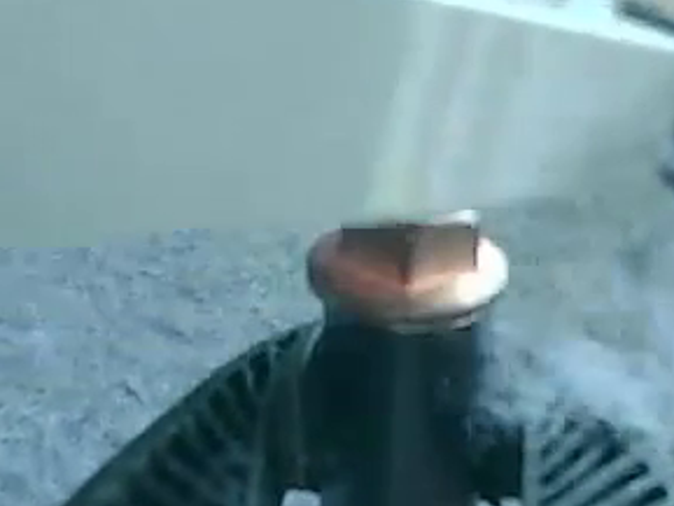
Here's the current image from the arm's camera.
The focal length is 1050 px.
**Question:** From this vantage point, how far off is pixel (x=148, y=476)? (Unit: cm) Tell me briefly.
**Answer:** Looking through the camera, pixel (x=148, y=476) is about 9.8 centimetres away.

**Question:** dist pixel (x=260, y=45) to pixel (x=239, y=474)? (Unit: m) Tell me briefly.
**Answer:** A string stretched from pixel (x=260, y=45) to pixel (x=239, y=474) would measure 0.042 metres.

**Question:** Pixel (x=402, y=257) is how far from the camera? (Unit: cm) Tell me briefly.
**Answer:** Along the camera's viewing axis, pixel (x=402, y=257) is 10.4 centimetres out.

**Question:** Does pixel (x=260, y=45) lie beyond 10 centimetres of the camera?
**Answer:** no

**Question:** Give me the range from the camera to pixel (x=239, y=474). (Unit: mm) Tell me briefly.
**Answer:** The z-distance from the camera to pixel (x=239, y=474) is 101 millimetres.

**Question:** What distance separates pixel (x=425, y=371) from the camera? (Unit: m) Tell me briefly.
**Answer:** The z-distance from the camera to pixel (x=425, y=371) is 0.107 metres.

